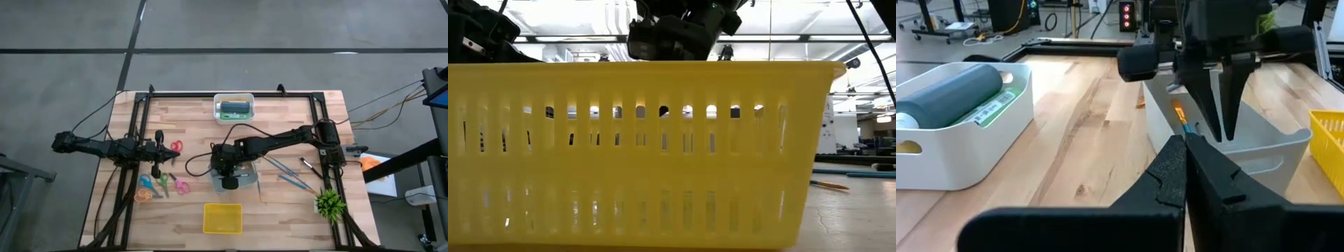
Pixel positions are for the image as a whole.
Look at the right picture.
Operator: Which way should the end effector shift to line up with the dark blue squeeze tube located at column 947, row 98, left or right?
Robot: left
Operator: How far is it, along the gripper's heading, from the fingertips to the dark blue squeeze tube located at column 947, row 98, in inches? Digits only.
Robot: 8.6
